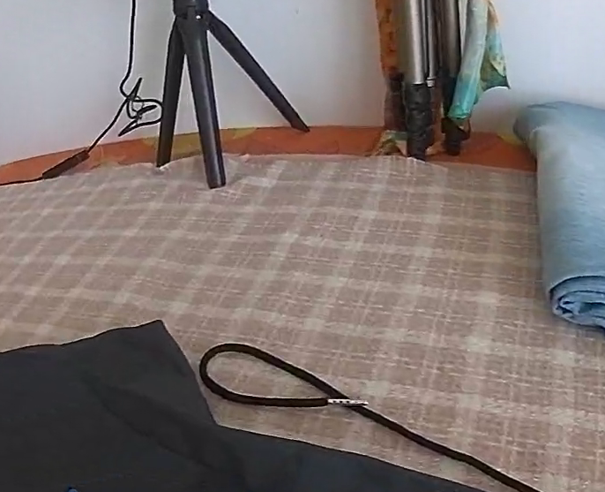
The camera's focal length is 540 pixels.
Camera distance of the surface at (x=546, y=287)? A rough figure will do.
The camera is 274 mm from the surface at (x=546, y=287).
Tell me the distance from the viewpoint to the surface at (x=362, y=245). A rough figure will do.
It's about 372 mm away.
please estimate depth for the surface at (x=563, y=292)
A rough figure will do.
Around 264 mm.
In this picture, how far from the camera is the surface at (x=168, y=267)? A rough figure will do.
385 mm, roughly.
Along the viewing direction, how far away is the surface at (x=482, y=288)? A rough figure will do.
The surface at (x=482, y=288) sits about 318 mm away.
